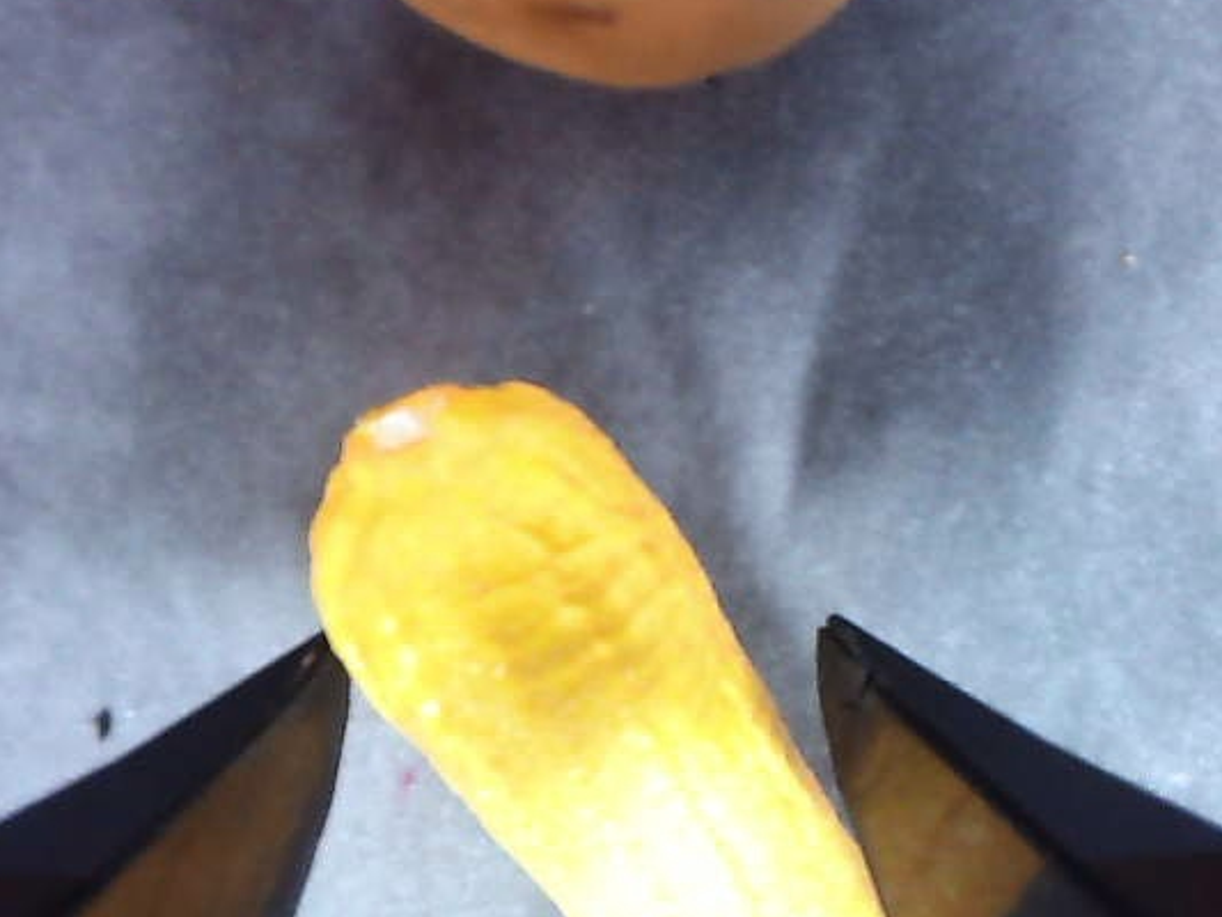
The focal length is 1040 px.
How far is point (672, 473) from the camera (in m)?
0.155
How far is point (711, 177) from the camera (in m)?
0.146
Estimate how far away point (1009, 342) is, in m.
0.162
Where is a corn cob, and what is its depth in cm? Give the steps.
Pixel: (569, 672)
Edge pixels: (473, 813), (734, 639)
Apparent size = sqrt((734 - 473)^2 + (813 - 639)^2) = 314 px
True size: about 3.8 cm
Distance = focal length * true size / apparent size = 1040 * 3.8 / 314 = 12.6 cm
